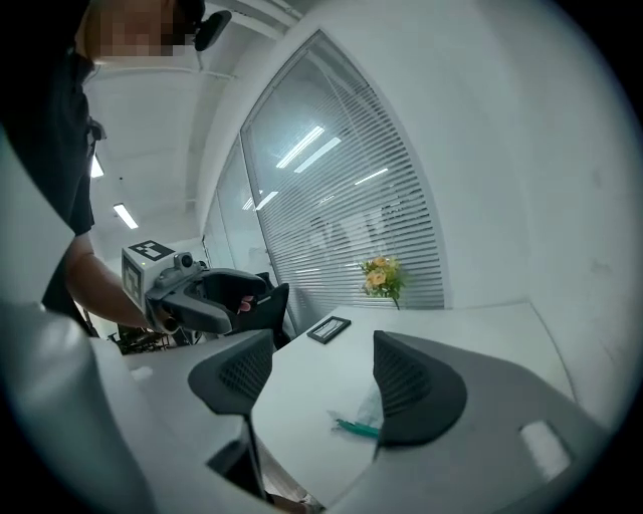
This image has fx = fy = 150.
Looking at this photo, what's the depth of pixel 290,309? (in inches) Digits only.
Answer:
47.7
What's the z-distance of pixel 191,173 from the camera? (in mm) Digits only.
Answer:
2287
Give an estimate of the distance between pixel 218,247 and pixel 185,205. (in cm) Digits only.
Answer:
221.3
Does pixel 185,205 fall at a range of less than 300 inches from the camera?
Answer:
Yes.
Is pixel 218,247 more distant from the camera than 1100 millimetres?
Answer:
Yes.
